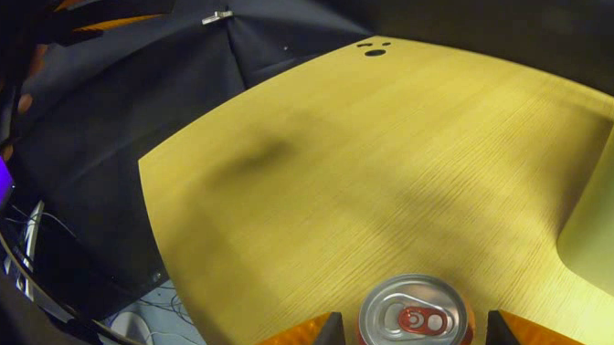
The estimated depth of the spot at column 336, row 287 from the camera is 226 millimetres.
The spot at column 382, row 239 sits 248 millimetres from the camera.
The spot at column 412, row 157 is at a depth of 325 millimetres.
